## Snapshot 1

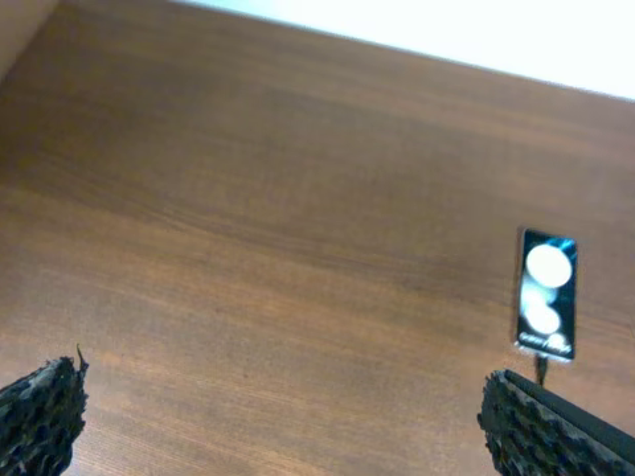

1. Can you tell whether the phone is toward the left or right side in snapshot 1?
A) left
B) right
B
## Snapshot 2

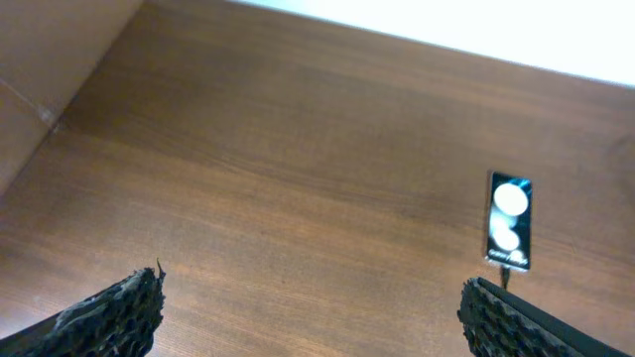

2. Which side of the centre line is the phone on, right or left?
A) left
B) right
B
